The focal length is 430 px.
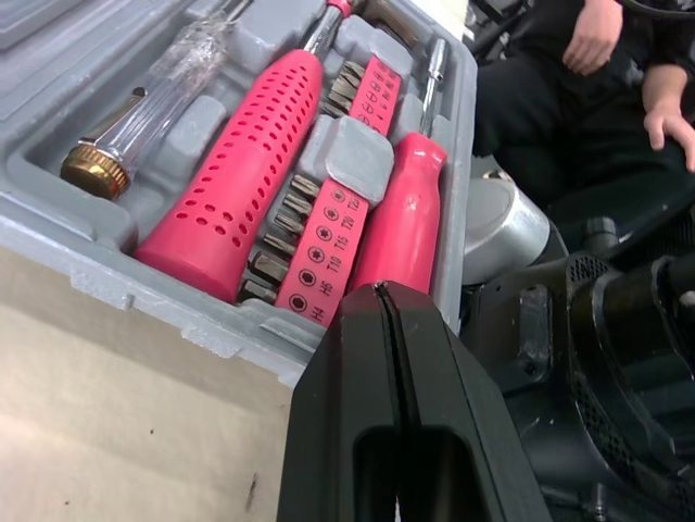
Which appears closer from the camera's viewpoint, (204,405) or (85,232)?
(85,232)

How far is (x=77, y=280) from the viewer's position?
0.08 meters

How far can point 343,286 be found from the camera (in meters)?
0.11

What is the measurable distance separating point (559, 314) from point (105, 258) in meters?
0.12

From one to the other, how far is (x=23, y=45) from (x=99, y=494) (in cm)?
10.1

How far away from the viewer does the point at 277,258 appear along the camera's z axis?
0.11 meters

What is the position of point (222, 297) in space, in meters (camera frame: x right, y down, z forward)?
(-0.026, 0.008, 0.091)

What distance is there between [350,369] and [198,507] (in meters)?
0.07

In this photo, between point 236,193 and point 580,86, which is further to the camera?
point 580,86

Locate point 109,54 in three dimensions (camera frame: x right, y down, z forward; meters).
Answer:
(-0.059, -0.051, 0.106)

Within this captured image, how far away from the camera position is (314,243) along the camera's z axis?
0.12 metres

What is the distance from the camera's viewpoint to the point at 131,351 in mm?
111

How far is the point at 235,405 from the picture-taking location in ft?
0.39

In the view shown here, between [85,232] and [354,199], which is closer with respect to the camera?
[85,232]

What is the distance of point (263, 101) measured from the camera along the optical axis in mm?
121

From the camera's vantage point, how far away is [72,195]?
3.33 inches

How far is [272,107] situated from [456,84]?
4.20 inches
